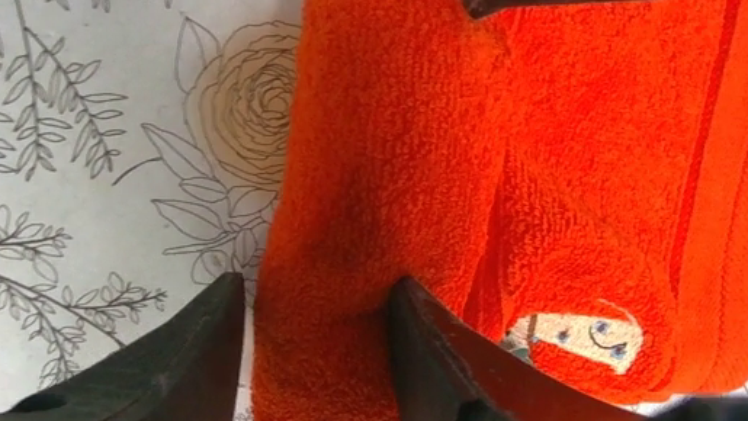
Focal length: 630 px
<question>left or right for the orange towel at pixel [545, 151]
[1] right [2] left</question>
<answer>[1]</answer>
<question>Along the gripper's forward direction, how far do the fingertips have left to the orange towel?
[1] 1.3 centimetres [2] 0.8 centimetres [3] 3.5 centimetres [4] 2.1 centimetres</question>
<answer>[3]</answer>
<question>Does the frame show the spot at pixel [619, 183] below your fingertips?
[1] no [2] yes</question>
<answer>[1]</answer>
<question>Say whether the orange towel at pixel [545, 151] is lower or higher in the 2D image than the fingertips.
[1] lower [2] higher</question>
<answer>[2]</answer>
